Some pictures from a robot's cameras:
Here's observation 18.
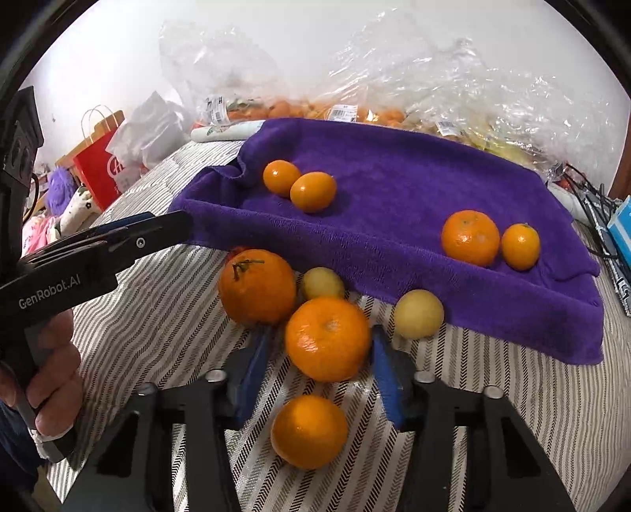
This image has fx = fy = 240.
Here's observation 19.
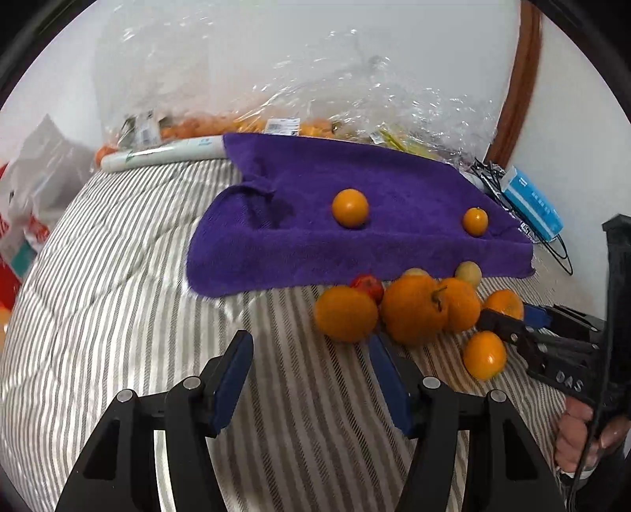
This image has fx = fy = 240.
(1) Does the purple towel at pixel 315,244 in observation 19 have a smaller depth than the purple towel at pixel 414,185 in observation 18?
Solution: Yep.
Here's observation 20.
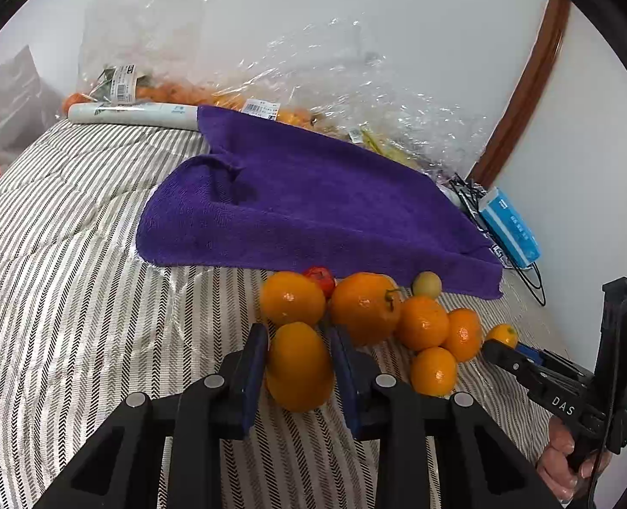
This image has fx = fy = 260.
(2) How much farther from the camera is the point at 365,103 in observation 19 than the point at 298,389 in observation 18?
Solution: 233 millimetres.
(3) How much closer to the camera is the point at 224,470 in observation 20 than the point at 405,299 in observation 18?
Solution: 41 millimetres.
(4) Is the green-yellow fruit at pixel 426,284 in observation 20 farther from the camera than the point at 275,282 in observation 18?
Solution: Yep.
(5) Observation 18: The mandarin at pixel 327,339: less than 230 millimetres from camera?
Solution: Yep.
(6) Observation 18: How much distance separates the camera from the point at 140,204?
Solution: 259 millimetres.
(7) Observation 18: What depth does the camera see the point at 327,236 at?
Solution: 130 millimetres.
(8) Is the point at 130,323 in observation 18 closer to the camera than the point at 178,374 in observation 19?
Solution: Nope.
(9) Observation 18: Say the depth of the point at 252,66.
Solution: 275 millimetres.
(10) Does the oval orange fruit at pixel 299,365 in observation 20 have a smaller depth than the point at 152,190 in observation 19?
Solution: Yep.
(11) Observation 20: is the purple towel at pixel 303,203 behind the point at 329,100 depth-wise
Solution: Nope.
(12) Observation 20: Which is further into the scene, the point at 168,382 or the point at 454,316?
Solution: The point at 454,316.
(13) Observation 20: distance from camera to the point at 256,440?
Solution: 95 millimetres.
